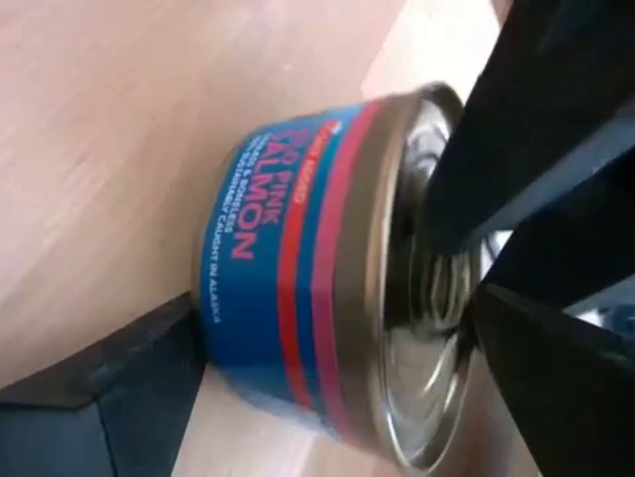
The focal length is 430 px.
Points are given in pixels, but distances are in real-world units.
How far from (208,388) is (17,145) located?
0.065 meters

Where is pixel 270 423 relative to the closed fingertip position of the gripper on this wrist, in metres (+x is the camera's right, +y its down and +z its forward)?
(-0.017, 0.032, 0.007)

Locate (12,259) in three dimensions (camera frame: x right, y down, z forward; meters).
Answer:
(-0.052, 0.004, 0.071)

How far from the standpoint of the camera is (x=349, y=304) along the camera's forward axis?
74 mm

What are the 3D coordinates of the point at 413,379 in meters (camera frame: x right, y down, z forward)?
(0.020, 0.029, 0.090)

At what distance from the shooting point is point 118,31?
0.086 metres

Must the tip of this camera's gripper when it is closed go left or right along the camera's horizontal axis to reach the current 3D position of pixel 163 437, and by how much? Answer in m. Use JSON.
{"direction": "left", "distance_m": 0.033}

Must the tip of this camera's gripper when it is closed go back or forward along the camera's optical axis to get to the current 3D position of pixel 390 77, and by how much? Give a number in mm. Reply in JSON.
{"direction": "forward", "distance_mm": 61}

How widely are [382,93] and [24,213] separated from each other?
0.131 m

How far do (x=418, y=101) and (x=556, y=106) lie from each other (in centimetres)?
2.4

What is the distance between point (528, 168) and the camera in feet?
0.256

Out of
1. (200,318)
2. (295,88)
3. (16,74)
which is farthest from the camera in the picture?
(295,88)

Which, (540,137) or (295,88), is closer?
(540,137)

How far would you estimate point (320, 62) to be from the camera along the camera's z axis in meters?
0.137

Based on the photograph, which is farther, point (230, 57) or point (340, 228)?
point (230, 57)

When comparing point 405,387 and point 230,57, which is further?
point 230,57

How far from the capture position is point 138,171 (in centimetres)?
8.9

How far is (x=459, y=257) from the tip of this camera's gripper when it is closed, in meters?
0.034

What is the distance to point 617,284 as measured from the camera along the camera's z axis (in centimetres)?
11.5

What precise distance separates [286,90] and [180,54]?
0.035 meters

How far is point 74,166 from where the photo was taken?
0.079 meters

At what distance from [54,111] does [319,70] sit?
0.271 feet

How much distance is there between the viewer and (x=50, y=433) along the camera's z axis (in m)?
0.049

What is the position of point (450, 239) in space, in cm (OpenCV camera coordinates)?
(2.6, 0.0, 8.5)

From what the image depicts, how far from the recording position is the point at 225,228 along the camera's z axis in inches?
3.48

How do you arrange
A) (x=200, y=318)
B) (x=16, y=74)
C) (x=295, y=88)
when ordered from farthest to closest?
(x=295, y=88) → (x=200, y=318) → (x=16, y=74)

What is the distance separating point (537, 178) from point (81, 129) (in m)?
0.085
